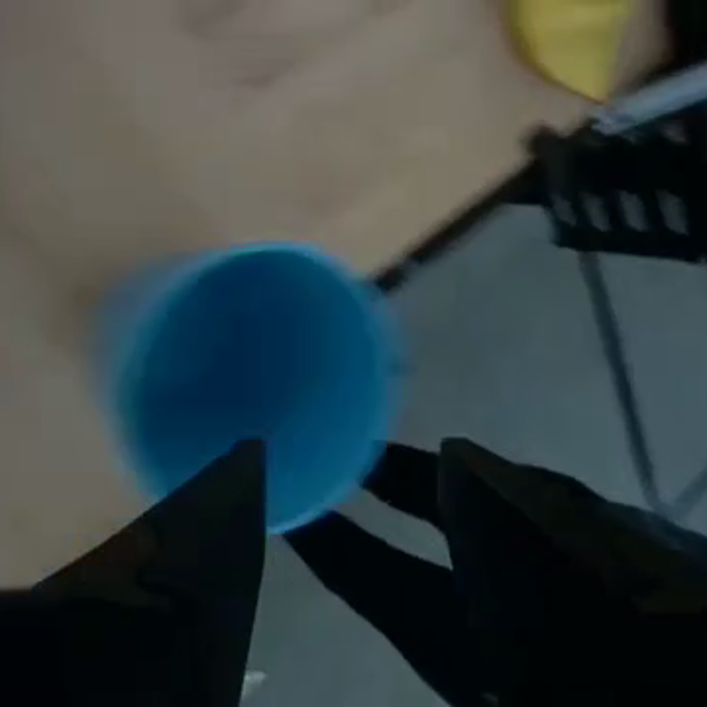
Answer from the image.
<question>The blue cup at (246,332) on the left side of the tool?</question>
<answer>Yes.</answer>
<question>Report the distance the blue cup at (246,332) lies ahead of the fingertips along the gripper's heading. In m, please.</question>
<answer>Roughly 0.096 metres.</answer>
